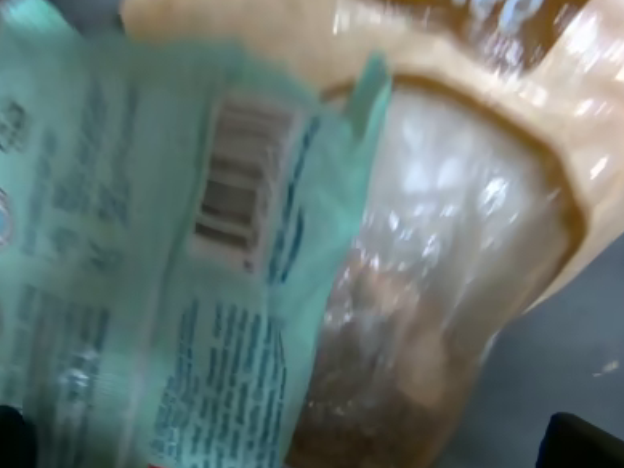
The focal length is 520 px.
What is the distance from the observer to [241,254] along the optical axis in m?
0.085

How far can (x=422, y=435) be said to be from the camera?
11.9cm

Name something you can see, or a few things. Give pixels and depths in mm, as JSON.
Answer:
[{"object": "barcode", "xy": [236, 188], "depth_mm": 85}, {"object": "mint-green packet", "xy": [167, 284], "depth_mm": 86}]

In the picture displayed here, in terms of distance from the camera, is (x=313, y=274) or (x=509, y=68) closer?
(x=313, y=274)

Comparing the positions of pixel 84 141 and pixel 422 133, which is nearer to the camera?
pixel 84 141

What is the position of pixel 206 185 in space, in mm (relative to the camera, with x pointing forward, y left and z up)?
(85, 18, 8)

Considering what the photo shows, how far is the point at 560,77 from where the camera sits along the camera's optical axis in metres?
0.121

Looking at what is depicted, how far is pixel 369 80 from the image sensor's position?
0.396ft

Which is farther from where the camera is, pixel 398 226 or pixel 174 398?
pixel 398 226

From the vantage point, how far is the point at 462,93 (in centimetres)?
12.2

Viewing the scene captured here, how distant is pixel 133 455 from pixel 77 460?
1.1 cm

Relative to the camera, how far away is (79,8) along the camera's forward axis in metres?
0.131

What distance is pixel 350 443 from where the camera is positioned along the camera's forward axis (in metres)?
0.115

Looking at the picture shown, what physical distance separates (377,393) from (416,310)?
21 millimetres

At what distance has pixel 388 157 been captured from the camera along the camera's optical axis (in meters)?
0.121

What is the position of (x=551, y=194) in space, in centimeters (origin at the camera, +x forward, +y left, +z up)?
(12.2, -5.4, 0.9)
